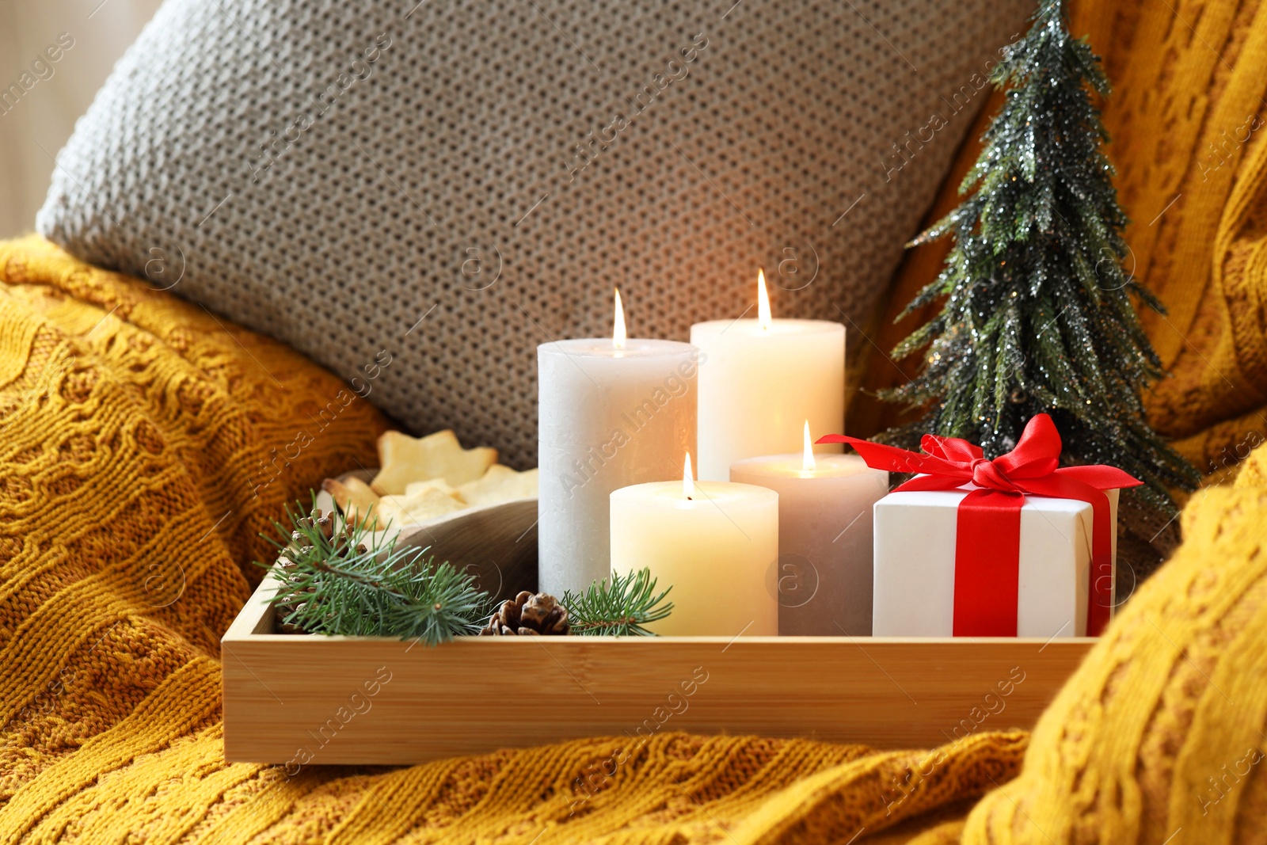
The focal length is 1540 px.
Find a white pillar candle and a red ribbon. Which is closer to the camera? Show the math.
White pillar candle: at (603, 441), depth ≈ 72.7 cm
Red ribbon: at (1005, 515), depth ≈ 64.9 cm
Comparison: 64.9 < 72.7
Closer: red ribbon
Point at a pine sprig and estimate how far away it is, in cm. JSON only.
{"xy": [369, 583], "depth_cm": 63.9}
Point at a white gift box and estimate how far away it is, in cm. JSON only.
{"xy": [934, 565], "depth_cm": 66.3}
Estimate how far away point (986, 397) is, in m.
0.76
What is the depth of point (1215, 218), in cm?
88.6
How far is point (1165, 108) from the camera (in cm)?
91.2
